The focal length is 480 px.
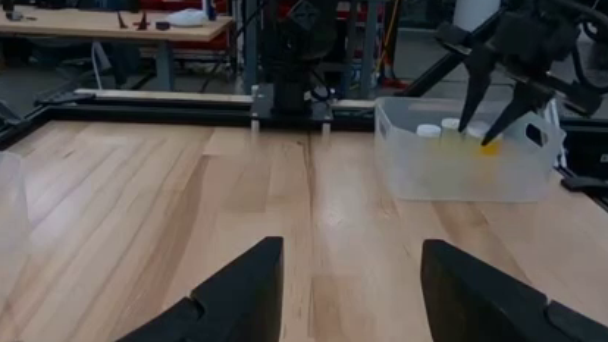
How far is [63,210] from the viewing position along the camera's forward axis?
18.34 inches

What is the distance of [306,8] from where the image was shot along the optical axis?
2.119 ft

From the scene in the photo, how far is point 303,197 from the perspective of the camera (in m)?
0.520

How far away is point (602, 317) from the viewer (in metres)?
0.361

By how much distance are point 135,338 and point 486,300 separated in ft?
0.172

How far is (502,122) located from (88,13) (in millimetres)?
2150

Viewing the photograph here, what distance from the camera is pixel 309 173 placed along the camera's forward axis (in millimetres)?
578

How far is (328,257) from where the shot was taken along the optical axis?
1.371 ft

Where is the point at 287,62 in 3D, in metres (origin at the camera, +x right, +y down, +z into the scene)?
(-0.024, -0.153, 0.678)

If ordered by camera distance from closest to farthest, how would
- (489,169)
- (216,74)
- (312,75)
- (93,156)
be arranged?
(489,169), (93,156), (312,75), (216,74)

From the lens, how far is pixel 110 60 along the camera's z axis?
2656 mm

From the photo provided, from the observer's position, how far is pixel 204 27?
1.911 metres

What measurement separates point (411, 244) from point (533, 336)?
15.51 inches

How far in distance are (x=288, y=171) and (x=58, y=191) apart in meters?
0.253

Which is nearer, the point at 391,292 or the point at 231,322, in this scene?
the point at 231,322

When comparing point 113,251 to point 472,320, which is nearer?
point 472,320

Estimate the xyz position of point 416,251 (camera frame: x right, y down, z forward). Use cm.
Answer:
(10.4, 7.5, 43.6)

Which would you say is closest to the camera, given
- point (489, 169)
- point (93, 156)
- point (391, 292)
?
point (391, 292)

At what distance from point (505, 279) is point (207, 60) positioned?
3.071 m

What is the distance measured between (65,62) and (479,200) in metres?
3.644

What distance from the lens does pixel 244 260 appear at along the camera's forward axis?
0.300ft

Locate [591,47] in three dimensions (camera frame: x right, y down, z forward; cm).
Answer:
(28.0, -12.0, 45.6)
